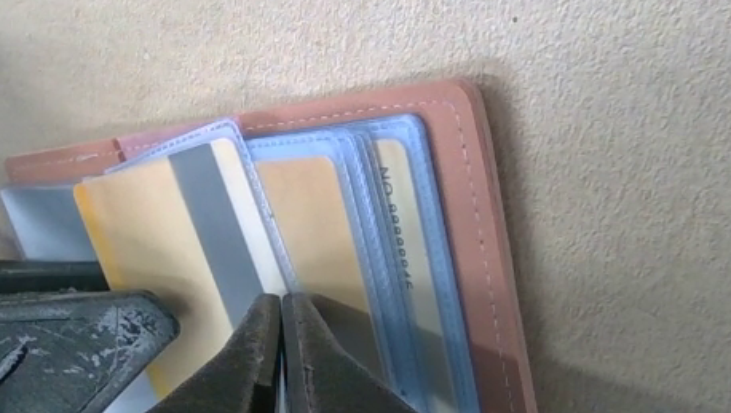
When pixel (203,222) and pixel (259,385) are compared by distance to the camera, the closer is pixel (259,385).
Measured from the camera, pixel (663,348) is 12.3 centimeters away.
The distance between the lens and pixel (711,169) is 11.0 centimeters.
